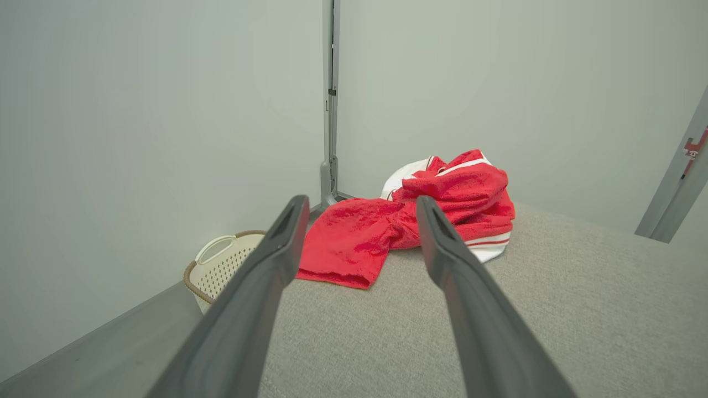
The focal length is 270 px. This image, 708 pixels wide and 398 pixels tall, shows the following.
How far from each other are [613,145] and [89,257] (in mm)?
1146

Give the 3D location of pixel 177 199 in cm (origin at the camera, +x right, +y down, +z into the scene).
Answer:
(-39.3, 2.2, 59.4)

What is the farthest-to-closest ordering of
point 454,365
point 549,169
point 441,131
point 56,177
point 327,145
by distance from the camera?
1. point 327,145
2. point 441,131
3. point 549,169
4. point 56,177
5. point 454,365

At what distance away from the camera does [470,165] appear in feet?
1.196

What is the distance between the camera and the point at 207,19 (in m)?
0.548

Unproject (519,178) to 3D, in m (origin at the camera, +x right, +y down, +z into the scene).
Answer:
(0.470, -0.033, 0.757)

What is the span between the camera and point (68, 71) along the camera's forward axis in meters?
0.398

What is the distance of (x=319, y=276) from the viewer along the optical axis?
31.9cm

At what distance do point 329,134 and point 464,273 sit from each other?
99.3cm

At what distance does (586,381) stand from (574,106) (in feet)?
2.157

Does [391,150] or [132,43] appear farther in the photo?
[391,150]

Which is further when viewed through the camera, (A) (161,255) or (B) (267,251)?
(A) (161,255)

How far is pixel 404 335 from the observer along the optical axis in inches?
9.95

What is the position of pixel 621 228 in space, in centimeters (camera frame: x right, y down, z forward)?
(68.1, 9.9, 65.8)

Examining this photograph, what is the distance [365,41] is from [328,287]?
0.825 meters

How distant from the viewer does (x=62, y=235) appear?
0.440 meters

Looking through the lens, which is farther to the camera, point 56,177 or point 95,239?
point 95,239

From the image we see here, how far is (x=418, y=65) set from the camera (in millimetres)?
808

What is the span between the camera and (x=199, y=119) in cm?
58.9

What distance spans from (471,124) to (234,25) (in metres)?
0.665

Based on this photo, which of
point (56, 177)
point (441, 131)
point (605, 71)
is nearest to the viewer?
point (56, 177)

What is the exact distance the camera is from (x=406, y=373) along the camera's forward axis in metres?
0.224

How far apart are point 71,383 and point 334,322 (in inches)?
24.87
